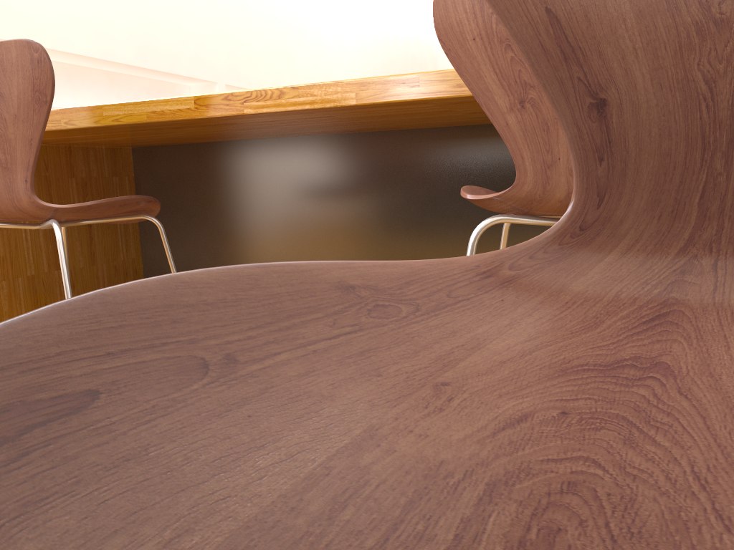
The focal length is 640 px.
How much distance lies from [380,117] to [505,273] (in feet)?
4.19

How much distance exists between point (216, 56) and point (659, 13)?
166 inches

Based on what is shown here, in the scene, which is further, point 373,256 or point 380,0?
point 380,0

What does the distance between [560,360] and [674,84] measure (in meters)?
0.12

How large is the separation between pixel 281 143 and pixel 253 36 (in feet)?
9.19

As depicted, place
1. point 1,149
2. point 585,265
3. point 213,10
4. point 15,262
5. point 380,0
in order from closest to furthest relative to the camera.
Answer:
1. point 585,265
2. point 1,149
3. point 15,262
4. point 213,10
5. point 380,0

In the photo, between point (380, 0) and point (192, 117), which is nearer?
point (192, 117)

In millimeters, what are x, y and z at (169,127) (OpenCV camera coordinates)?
(-473, -353, 1523)

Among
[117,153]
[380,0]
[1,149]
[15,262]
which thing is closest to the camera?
[1,149]

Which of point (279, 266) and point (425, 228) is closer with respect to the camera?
point (279, 266)

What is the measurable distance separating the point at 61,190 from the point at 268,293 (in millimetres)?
2049

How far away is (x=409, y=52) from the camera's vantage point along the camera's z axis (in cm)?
784

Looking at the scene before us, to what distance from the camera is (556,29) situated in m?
0.26

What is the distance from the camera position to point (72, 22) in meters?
3.02

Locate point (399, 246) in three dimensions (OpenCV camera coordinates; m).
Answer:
(0.10, -0.09, 1.98)

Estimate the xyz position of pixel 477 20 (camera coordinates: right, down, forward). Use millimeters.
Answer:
(141, -325, 812)

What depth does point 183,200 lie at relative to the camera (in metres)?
2.25

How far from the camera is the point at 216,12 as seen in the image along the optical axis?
4.10 m

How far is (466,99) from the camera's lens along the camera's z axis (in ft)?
3.81

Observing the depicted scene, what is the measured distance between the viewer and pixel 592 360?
20cm

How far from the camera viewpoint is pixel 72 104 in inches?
130

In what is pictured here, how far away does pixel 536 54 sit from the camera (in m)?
0.26

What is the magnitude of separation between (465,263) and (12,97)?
118 centimetres
